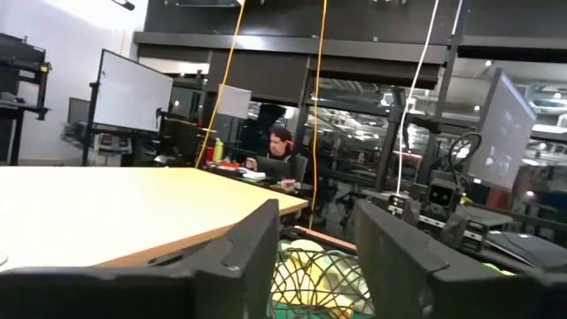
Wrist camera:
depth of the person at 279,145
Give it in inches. 132.3 inches
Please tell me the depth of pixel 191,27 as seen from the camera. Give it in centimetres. 435.4 centimetres
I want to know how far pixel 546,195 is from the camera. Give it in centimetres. 299.8 centimetres
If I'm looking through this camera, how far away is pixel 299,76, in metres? 3.704 metres
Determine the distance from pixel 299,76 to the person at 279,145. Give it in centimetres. 100.6 centimetres
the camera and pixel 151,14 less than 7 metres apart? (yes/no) yes
